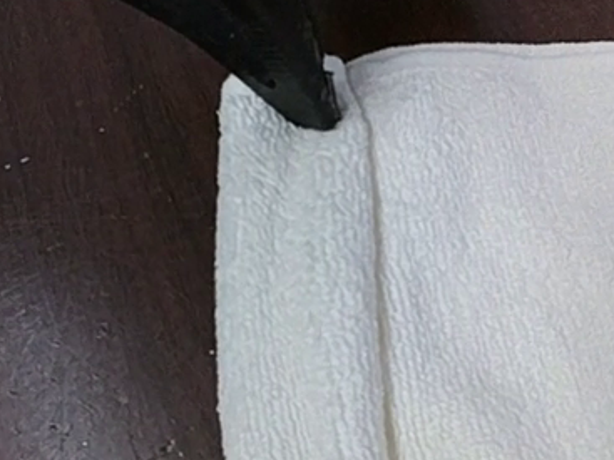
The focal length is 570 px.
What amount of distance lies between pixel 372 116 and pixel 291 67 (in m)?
0.028

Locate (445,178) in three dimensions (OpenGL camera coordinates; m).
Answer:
(0.030, 0.011, -0.120)

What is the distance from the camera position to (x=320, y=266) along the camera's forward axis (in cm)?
11.1

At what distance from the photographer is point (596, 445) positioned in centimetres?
9.6

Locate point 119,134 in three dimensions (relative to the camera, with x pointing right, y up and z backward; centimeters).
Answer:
(-5.0, 2.5, -14.5)

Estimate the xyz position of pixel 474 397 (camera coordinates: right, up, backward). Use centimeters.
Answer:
(3.2, -3.2, -10.1)

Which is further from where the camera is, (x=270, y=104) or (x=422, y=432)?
(x=270, y=104)

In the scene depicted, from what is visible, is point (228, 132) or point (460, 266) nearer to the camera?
point (460, 266)

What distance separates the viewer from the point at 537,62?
13.3 centimetres

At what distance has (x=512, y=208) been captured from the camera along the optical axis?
117 millimetres

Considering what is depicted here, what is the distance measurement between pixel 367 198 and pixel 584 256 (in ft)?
0.159

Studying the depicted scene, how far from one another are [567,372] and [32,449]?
0.387 feet

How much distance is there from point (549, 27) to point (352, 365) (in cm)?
11.0

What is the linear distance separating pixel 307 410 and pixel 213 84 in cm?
9.0

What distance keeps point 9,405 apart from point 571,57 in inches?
6.54

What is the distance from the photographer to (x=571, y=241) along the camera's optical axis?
11.2 centimetres

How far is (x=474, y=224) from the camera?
11.6 cm

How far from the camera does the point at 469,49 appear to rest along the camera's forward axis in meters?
0.137

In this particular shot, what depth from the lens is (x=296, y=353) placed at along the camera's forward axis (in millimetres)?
105

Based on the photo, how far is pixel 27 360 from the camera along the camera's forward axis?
123mm
